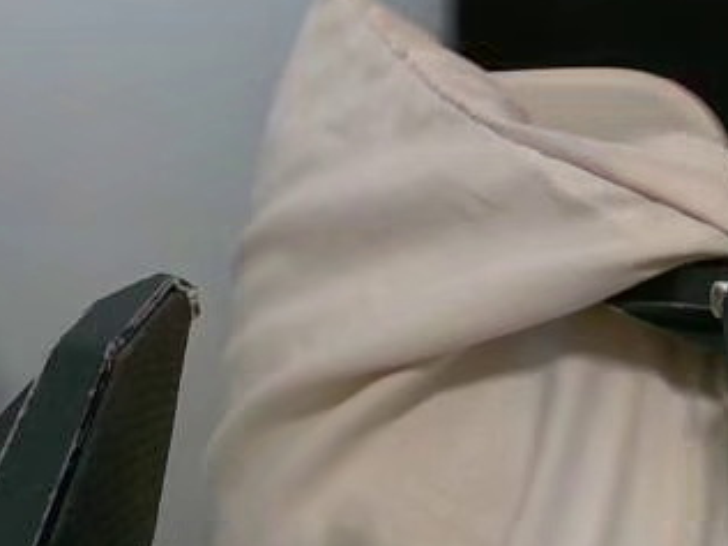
Which one is more distant from the lens: the spot at (484, 17) or the spot at (616, 215)? Reply in plain English.
The spot at (484, 17).
whether the spot at (42, 88) is farther from the viewer than the spot at (634, 256)
(Y/N)
Y
Give an estimate of the distance between the spot at (10, 56) and the spot at (634, 256). Reply in plain English.
They're about 45.3 centimetres apart.
Say how far the spot at (150, 19) is from the spot at (484, 17). Reply in plain English.
About 18.2 centimetres.
